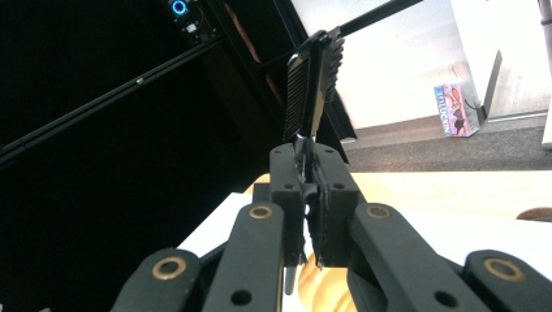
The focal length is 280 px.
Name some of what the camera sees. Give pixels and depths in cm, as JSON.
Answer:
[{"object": "cup", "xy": [326, 289], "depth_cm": 23.8}]

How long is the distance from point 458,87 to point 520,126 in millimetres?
313

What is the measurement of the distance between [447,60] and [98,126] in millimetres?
1527

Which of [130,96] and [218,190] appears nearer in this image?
[130,96]

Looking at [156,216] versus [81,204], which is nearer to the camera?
[81,204]

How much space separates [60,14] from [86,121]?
0.38 m

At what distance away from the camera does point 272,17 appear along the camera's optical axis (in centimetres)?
125.2

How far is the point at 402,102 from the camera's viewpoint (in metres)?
1.54

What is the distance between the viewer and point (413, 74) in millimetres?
1431

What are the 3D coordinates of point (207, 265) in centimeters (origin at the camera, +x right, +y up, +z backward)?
(-1.5, -2.5, -6.4)

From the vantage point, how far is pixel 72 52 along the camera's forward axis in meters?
1.00

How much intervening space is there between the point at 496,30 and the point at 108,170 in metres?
2.01

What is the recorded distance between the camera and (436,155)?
135.3 centimetres

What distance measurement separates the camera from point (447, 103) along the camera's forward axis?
1.32 m

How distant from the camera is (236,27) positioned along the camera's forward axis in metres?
1.34

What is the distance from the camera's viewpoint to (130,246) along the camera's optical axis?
1110 millimetres

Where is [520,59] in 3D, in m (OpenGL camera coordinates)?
(1.410, 0.562, -1.613)

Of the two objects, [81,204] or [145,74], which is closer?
[81,204]
